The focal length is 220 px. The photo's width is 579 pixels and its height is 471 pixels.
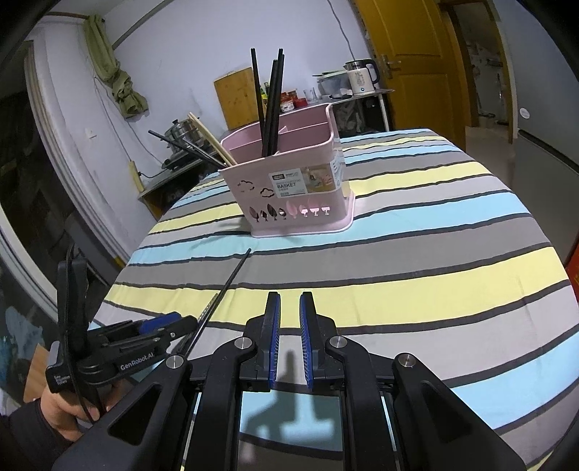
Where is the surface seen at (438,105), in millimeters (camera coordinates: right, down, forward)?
(1190, -1086, 1200)

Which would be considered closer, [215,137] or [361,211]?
[361,211]

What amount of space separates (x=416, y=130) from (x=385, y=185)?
33.8 centimetres

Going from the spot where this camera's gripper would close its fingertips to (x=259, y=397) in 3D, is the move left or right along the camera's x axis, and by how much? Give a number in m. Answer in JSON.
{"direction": "left", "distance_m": 0.024}

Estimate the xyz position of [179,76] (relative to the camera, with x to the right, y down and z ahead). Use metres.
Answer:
(-0.834, -1.283, 1.199)

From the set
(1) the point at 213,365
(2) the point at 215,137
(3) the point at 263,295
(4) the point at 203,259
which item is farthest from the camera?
(2) the point at 215,137

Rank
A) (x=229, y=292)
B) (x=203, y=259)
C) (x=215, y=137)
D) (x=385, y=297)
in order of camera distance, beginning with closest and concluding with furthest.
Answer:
(x=385, y=297), (x=229, y=292), (x=203, y=259), (x=215, y=137)

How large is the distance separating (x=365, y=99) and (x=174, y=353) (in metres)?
1.77

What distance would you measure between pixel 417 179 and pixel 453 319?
0.22m

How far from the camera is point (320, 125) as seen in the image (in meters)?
0.23

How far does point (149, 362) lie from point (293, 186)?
0.744 ft

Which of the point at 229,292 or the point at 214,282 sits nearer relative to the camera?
the point at 229,292

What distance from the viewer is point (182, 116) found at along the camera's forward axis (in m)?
1.40

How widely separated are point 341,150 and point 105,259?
2085 millimetres

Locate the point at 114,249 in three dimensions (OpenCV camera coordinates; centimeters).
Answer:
(-112.3, 3.9, 112.2)

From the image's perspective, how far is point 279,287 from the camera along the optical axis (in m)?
0.23

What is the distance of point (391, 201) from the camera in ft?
0.88

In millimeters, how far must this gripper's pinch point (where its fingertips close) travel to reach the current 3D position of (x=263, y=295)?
105

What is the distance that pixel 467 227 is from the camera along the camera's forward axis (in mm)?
184

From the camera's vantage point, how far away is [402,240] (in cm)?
21.4

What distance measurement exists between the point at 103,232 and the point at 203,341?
1343 millimetres

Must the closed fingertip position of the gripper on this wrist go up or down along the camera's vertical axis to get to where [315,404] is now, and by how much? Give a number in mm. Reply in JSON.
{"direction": "down", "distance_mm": 81}

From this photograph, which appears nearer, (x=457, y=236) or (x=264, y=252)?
(x=457, y=236)

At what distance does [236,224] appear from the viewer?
1.198 ft

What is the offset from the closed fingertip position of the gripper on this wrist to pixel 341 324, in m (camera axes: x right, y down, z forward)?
(0.044, 0.031, 0.047)

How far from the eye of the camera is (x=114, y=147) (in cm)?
106.4

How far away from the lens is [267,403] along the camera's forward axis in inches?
5.61
